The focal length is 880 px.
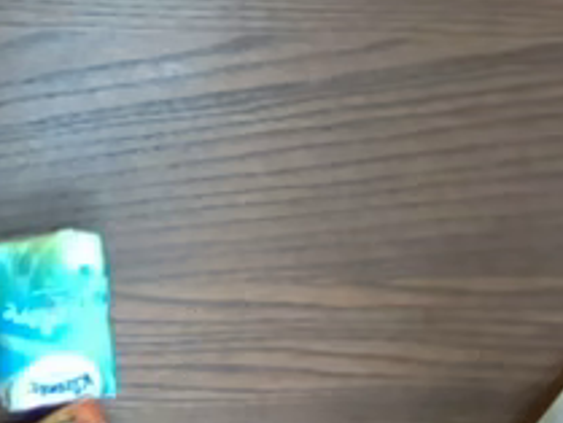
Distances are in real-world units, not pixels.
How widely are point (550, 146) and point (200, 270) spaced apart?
0.636 feet

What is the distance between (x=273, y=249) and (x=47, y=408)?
0.131 meters

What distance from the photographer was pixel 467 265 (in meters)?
0.475

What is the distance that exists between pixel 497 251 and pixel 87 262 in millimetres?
213

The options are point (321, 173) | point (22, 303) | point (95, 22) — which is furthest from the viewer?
point (321, 173)

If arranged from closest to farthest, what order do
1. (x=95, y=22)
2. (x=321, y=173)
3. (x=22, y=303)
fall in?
(x=22, y=303) < (x=95, y=22) < (x=321, y=173)

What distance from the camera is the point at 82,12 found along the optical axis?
1.310 feet

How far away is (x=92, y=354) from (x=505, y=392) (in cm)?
21.6

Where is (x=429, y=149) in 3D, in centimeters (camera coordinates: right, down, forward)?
(7.1, -3.2, 46.5)

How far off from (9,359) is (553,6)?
0.327 meters

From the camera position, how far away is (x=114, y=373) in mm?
391

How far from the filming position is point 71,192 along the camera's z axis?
0.403 meters

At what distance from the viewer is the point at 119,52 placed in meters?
0.407

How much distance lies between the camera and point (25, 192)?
0.395m

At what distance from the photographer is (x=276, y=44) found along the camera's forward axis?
0.434m

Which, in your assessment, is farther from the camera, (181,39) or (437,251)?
(437,251)

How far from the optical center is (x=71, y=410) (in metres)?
0.377

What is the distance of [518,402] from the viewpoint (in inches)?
19.22

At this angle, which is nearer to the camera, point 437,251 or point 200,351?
point 200,351

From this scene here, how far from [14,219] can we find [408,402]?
213 millimetres

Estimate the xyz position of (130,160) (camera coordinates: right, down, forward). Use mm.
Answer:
(-71, -24, 412)

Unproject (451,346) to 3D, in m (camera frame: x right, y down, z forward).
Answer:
(0.079, 0.065, 0.474)
